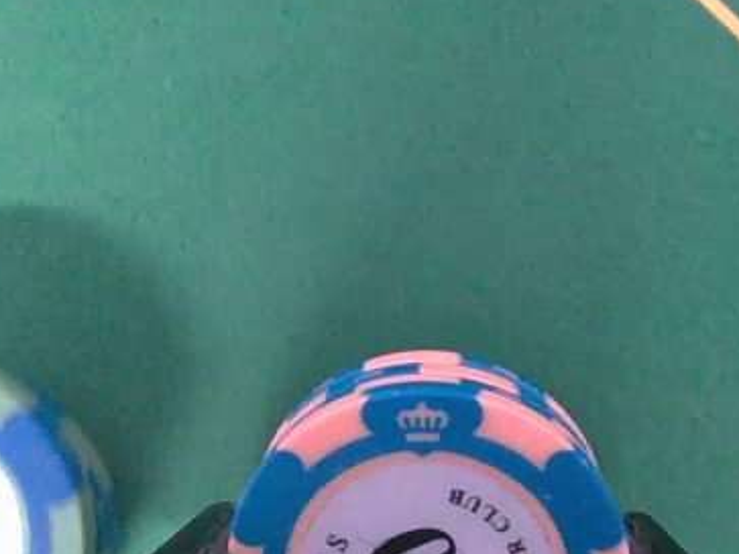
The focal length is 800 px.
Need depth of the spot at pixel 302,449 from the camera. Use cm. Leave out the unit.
7.5
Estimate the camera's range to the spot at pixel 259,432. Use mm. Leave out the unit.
102
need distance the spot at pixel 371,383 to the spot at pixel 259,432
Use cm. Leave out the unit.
3.0
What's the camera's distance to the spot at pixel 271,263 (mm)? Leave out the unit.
99
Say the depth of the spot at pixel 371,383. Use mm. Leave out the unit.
77
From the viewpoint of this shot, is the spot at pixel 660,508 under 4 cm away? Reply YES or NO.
NO.
